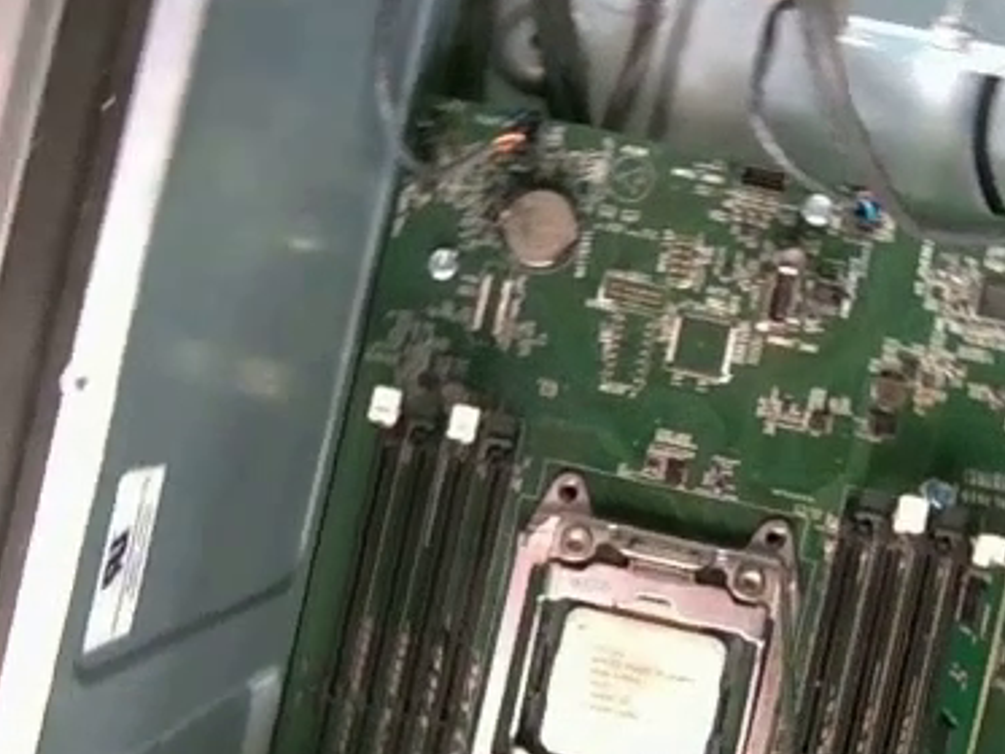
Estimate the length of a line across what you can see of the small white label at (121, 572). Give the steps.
Real span ≈ 3.0 cm
Edge pixels: (104, 647), (145, 468)
Span in pixels = √((145 - 104)² + (647 - 468)²) = 184 px
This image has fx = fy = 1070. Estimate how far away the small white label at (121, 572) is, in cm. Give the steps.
Depth = focal length × real span / span in pixels = 1070 × 3.0 / 184 = 17.4 cm
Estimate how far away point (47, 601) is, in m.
0.139
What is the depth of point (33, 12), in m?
0.311
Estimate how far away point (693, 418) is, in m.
0.284
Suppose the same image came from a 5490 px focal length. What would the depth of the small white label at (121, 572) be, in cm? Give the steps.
Depth = focal length × real span / span in pixels = 5490 × 3.0 / 184 = 89.5 cm
